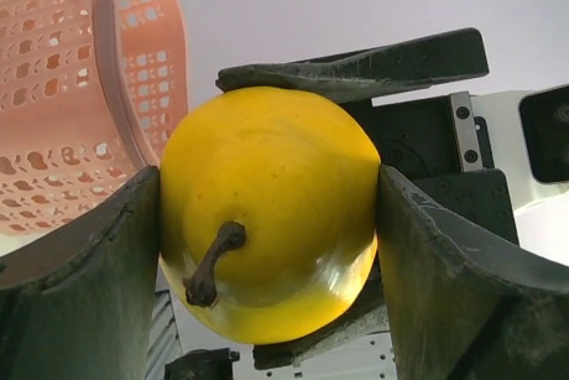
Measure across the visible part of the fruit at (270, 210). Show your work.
True size ≈ 7.2 cm
Opposite edges: (270, 88), (270, 343)
Apparent size = 343 - 88 = 255 px
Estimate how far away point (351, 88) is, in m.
0.18
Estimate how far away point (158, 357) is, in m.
0.71
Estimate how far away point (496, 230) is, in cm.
20.2
